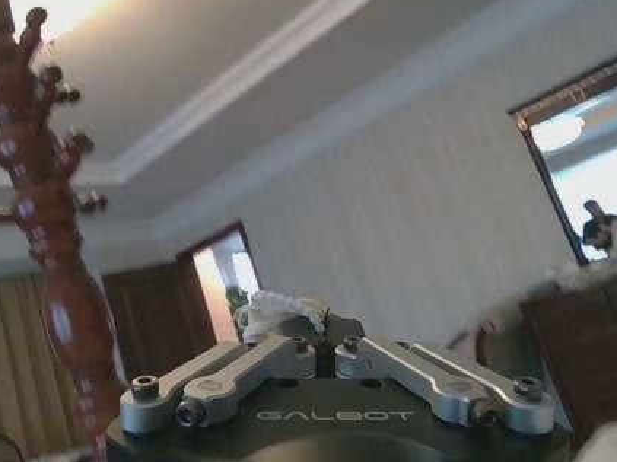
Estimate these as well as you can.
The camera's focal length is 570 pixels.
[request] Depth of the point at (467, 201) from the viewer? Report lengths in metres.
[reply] Approximately 3.57m.
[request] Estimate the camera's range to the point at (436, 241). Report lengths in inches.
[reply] Estimated at 146in.
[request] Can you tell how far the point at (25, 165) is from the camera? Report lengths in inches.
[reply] 30in from the camera.
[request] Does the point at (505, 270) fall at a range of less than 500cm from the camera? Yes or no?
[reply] Yes.
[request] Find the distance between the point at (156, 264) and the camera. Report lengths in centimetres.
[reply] 511cm from the camera.
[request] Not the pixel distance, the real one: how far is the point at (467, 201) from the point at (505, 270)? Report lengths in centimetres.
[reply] About 47cm apart.
